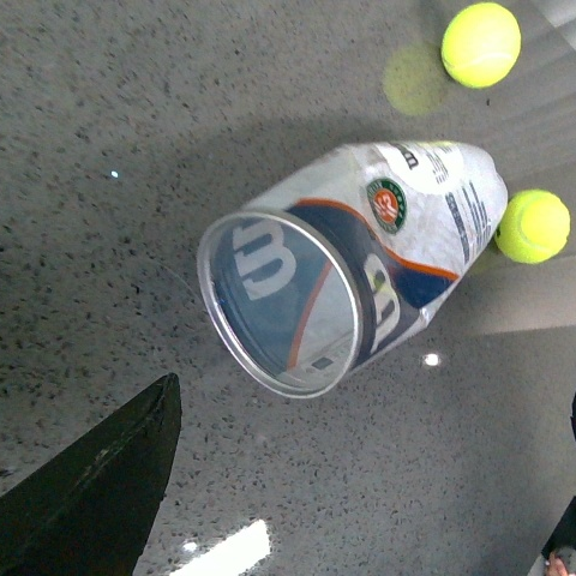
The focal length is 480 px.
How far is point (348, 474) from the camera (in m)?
0.257
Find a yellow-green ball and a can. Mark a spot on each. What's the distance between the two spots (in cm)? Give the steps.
Yellow-green ball: pixel (481, 39), depth ~ 39.5 cm
Can: pixel (337, 264), depth ~ 16.1 cm
Offset in the image plane ~ 23.8 cm
Depth offset = 39.5 - 16.1 = 23.4 cm
Distance = sqrt(offset in the image plane**2 + depth offset**2) = sqrt(23.8**2 + 23.4**2) = 33.4 cm
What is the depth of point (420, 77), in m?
0.408
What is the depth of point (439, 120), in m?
0.423
